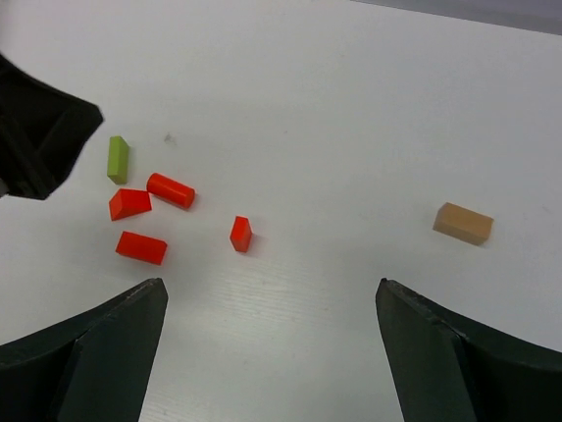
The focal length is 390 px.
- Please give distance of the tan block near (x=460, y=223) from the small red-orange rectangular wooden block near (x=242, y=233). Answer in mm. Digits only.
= 222
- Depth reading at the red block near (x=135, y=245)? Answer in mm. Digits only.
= 417
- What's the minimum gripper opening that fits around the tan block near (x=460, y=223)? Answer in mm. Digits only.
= 31
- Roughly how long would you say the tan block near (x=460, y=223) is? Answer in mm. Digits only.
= 53
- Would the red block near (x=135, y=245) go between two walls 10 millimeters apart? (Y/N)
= N.
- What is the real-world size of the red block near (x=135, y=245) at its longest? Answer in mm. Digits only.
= 52
